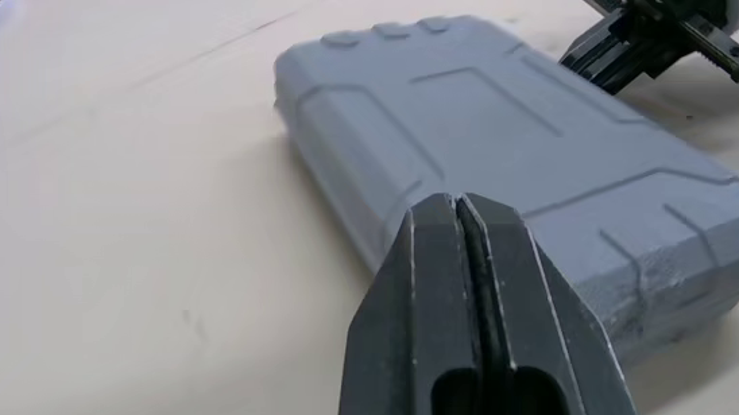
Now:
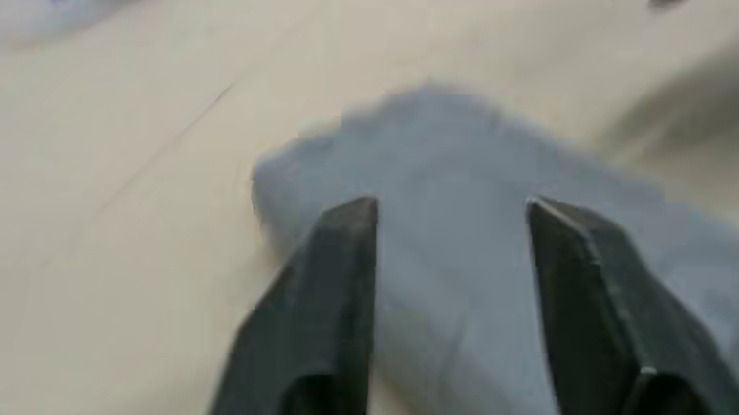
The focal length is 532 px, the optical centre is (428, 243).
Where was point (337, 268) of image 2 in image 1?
on the gripper
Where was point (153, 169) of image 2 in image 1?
[181, 71]
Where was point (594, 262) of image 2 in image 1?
on the gripper
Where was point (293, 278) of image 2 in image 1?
on the gripper
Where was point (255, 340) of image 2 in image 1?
on the gripper
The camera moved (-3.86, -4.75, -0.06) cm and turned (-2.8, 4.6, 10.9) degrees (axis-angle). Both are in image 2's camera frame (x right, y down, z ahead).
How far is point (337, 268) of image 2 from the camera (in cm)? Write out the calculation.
In image 1: it moves with the camera, so can't triangulate
Depth by eye ≈ 7.1 cm
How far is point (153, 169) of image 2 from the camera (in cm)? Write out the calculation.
In image 1: (181, 71)
Lens distortion: small
With the camera's turn undone = (181, 71) rotated by (2.8, -4.6, -10.9) degrees = (90, 91)
Shift in y = 91 - 169 = -78 px
Pixels from centre = 91 - 243 = -152 px
Depth = (focal length · move down - pixels from centre · move ahead) / shift = (532 · (-4.75) - (-152) · (-0.06)) / (-78) = (-2527 - 9.12) / (-78) = -2536.12 / (-78) = 32.5 cm
